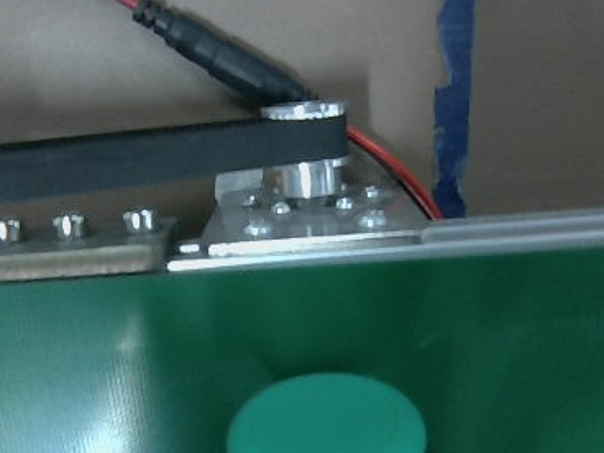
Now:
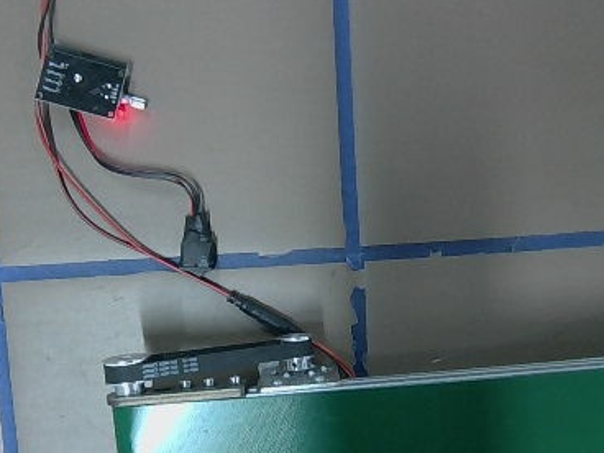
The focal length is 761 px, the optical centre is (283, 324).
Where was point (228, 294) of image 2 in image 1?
[138, 4]
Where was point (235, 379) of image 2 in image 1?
[142, 220]
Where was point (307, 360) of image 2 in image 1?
[334, 170]
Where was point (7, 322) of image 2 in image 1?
out of view
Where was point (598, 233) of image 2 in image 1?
out of view
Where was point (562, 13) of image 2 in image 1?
out of view
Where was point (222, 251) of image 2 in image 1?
out of view
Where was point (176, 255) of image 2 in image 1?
out of view
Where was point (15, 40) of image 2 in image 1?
out of view
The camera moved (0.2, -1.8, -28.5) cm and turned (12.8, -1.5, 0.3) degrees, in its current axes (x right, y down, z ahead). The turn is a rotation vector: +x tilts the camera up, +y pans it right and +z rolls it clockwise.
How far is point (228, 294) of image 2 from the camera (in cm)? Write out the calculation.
Match in image 1: (138, 4)
Lens distortion: small
With the camera's turn undone = (138, 4) rotated by (-12.8, 1.5, -0.3) degrees = (166, 191)
Shift in y = 191 − 294 = -103 px
Pixels from centre = 191 − 324 = -133 px
Depth = (focal length × move down − pixels from centre × move ahead) / shift = (761 × (-1.8) − (-133) × (-28.5)) / (-103) = (-1369.8 − 3790.5) / (-103) = -5160.3 / (-103) = 50.1 cm
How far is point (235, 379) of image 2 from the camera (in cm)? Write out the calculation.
Match in image 1: (142, 220)
Lens distortion: small
With the camera's turn undone = (142, 220) rotated by (-12.8, 1.5, -0.3) degrees = (163, 392)
Shift in x = 163 − 235 = -72 px
Pixels from centre = 163 − 283 = -120 px
Depth = (focal length × move right − pixels from centre × move ahead) / shift = (761 × 0.2 − (-120) × (-28.5)) / (-72) = (152.2 − 3420) / (-72) = -3267.8 / (-72) = 45.4 cm
